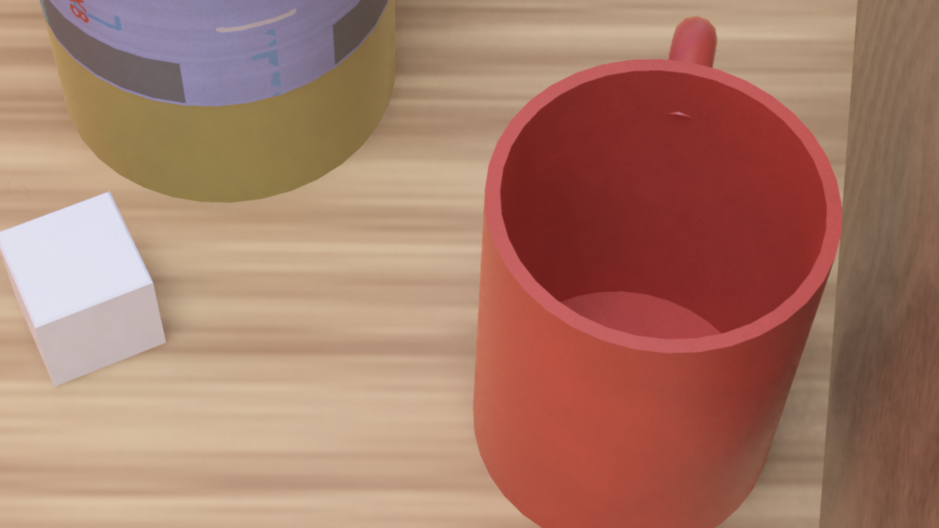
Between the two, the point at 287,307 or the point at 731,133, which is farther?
the point at 287,307

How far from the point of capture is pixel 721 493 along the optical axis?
418mm

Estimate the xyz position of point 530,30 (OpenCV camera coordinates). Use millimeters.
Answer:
(17, -63, 513)

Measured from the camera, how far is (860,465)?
0.386 m

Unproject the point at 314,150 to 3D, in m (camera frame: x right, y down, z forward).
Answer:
(-0.039, -0.028, 0.474)

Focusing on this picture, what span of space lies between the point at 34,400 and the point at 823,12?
23.4 cm

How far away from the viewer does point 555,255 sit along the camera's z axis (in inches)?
17.37

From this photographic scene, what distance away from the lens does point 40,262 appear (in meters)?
0.435

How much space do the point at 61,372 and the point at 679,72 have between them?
16.3 centimetres

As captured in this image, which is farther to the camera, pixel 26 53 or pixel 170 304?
pixel 26 53

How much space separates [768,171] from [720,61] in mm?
114

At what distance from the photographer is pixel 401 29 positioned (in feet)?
1.679

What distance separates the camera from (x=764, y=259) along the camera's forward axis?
421mm

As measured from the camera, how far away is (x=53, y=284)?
432 mm

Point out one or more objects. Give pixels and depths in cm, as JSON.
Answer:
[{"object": "cube", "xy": [82, 288], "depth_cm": 43.2}]

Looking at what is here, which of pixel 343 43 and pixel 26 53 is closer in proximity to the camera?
pixel 343 43

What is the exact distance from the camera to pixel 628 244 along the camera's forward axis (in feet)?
1.463

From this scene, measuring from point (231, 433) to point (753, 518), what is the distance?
4.83 inches
